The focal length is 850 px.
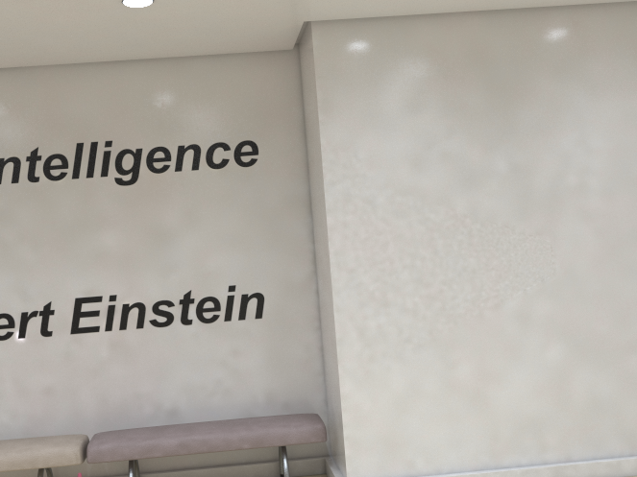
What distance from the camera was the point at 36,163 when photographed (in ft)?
22.3

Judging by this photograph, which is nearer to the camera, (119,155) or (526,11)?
(526,11)

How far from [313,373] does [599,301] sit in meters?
2.29

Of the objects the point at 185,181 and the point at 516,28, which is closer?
the point at 516,28

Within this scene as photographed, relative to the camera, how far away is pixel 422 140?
6.33 m

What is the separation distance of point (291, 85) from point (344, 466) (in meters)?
3.08

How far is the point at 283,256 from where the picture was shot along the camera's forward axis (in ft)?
23.1

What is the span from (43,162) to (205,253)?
1507mm

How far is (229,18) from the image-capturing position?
5907mm

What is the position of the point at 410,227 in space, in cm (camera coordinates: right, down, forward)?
(67, -8, 631)

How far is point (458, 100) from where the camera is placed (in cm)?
637

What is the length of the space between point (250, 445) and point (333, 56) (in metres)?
2.97

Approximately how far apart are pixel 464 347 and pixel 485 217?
3.20 ft

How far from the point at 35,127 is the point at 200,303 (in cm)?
197

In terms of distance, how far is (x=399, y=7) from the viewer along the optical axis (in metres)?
6.03

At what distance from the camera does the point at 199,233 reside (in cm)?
696

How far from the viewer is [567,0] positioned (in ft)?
20.6

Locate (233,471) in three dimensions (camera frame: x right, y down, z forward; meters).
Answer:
(-0.69, 1.91, 6.91)

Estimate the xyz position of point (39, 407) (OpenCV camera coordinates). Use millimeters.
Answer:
(-2259, 1373, 6776)

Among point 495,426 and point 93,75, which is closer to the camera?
point 495,426

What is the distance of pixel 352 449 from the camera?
6.23m
